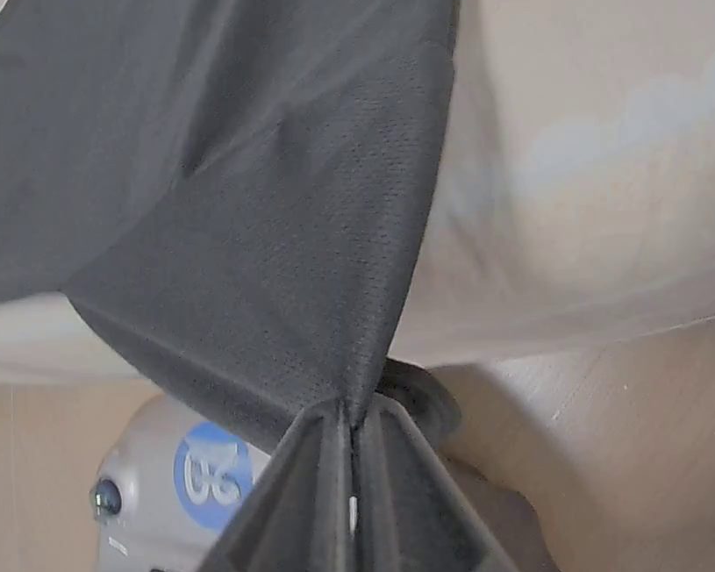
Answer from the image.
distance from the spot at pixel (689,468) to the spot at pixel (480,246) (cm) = 45.8
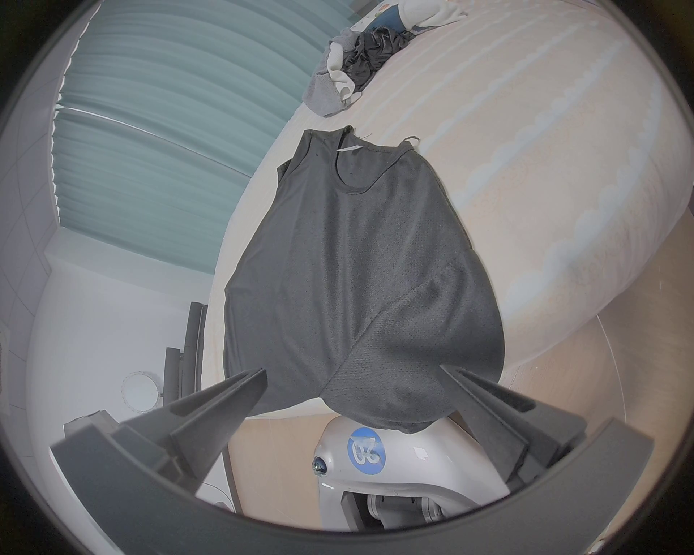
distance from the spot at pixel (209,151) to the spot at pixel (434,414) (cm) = 201.2
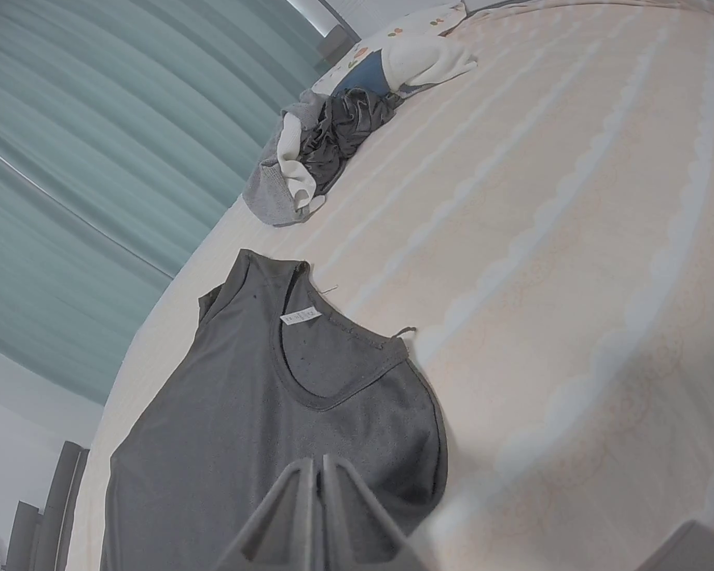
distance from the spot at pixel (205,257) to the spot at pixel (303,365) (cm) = 78.9
